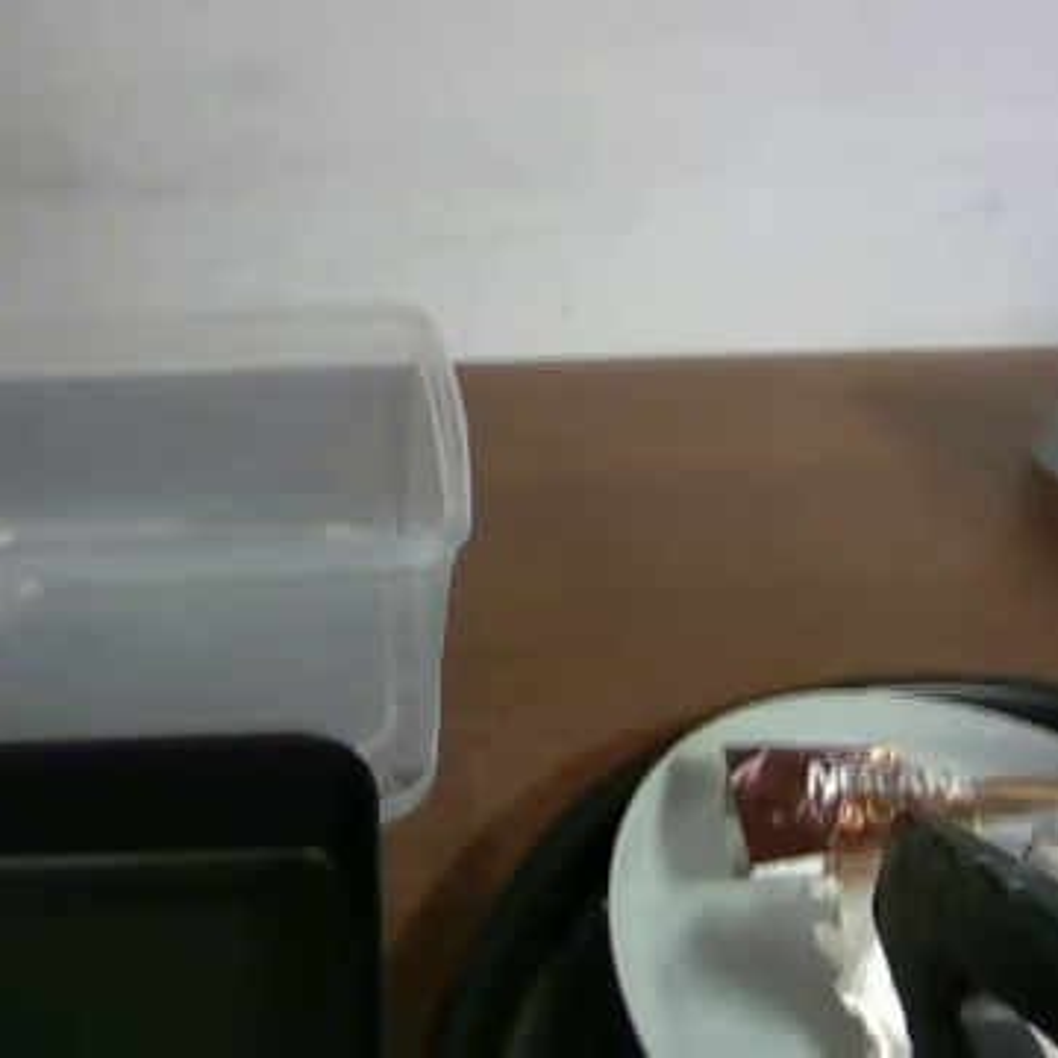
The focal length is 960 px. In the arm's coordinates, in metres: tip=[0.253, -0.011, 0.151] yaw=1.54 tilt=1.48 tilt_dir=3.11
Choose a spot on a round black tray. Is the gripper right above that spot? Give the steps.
Round black tray: at (524, 912)
Where the gripper would land: below the picture
Error right in the picture ≈ 0.028 m
Error up in the picture ≈ 0.100 m
Picture right, in the arm's axes = (cos(yaw), sin(yaw)) = (cos(1.54), sin(1.54)) = (0.031, 1.000)
Picture up, in the arm's axes = (-sin(yaw), cos(yaw)) = (-1.000, 0.031)
Move = error right · picture right + error up · picture up = 0.028 · (0.031, 1.000) + 0.100 · (-1.000, 0.031) = (-0.099, 0.031) m
Target = tip + move = (0.253, -0.011) + (-0.099, 0.031) = (0.154, 0.020) m
Length of the move = √((-0.099)² + 0.031²) = 0.104 m
Lined up (within 0.02 m)? 0.104 ≥ 0.02, so no
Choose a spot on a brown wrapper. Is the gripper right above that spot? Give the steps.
Brown wrapper: at (818, 809)
Where the gripper would land: below the picture
Error right in the picture ≈ 0.109 m
Error up in the picture ≈ 0.118 m
Picture right, in the arm's axes = (cos(yaw), sin(yaw)) = (cos(1.54), sin(1.54)) = (0.031, 1.000)
Picture up, in the arm's axes = (-sin(yaw), cos(yaw)) = (-1.000, 0.031)
Move = error right · picture right + error up · picture up = 0.109 · (0.031, 1.000) + 0.118 · (-1.000, 0.031) = (-0.115, 0.113) m
Target = tip + move = (0.253, -0.011) + (-0.115, 0.113) = (0.138, 0.102) m
Length of the move = √((-0.115)² + 0.113²) = 0.161 m
Lined up (within 0.02 m)? 0.161 ≥ 0.02, so no
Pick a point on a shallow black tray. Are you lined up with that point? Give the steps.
Shallow black tray: at (10, 853)
Where the gripper would land: below the picture
Error right in the picture ≈ -0.124 m
Error up in the picture ≈ 0.129 m
Picture right, in the arm's axes = (cos(yaw), sin(yaw)) = (cos(1.54), sin(1.54)) = (0.031, 1.000)
Picture up, in the arm's axes = (-sin(yaw), cos(yaw)) = (-1.000, 0.031)
Move = error right · picture right + error up · picture up = -0.124 · (0.031, 1.000) + 0.129 · (-1.000, 0.031) = (-0.133, -0.120) m
Target = tip + move = (0.253, -0.011) + (-0.133, -0.120) = (0.120, -0.131) m
Length of the move = √((-0.133)² + (-0.120)²) = 0.179 m
Lined up (within 0.02 m)? 0.179 ≥ 0.02, so no
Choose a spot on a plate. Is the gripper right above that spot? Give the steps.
Plate: at (700, 912)
Where the gripper would land: below the picture
Error right in the picture ≈ 0.077 m
Error up in the picture ≈ 0.104 m
Picture right, in the arm's axes = (cos(yaw), sin(yaw)) = (cos(1.54), sin(1.54)) = (0.031, 1.000)
Picture up, in the arm's axes = (-sin(yaw), cos(yaw)) = (-1.000, 0.031)
Move = error right · picture right + error up · picture up = 0.077 · (0.031, 1.000) + 0.104 · (-1.000, 0.031) = (-0.102, 0.080) m
Target = tip + move = (0.253, -0.011) + (-0.102, 0.080) = (0.151, 0.069) m
Length of the move = √((-0.102)² + 0.080²) = 0.130 m
Lined up (within 0.02 m)? 0.130 ≥ 0.02, so no
